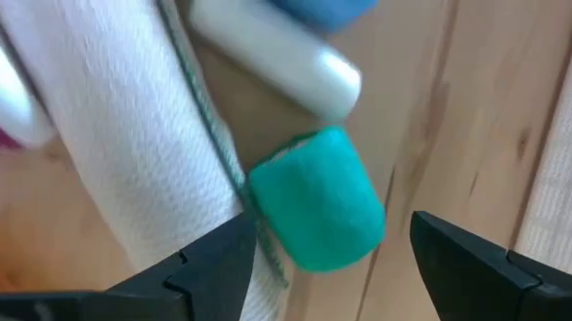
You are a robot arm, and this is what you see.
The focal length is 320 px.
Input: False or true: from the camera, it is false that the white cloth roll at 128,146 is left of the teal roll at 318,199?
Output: false
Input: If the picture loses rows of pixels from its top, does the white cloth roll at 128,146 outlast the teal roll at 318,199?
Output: no
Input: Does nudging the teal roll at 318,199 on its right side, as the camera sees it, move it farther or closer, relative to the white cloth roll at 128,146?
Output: closer
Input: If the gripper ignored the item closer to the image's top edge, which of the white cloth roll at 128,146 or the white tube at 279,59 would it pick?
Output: the white cloth roll
